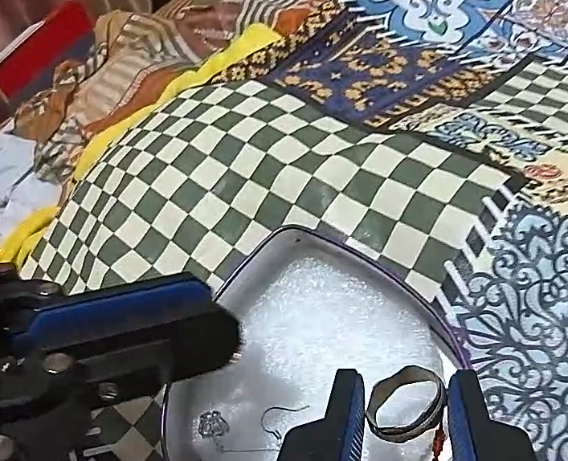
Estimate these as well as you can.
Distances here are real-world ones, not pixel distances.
**how far away is the spot at (286, 74) from the spot at (505, 320)**
194 millimetres

**please estimate depth for the spot at (386, 83)**
280 millimetres

**Distance of the spot at (505, 320) from camera < 120 millimetres?**
nope

**Tell me the distance from the viewpoint to the spot at (406, 176).**
202 millimetres

**For the log: distance between the spot at (406, 176) and the spot at (386, 83)?**
101 millimetres

**Which lies at a shorter distance from the camera: the spot at (286, 74) or the spot at (558, 203)?**
the spot at (558, 203)

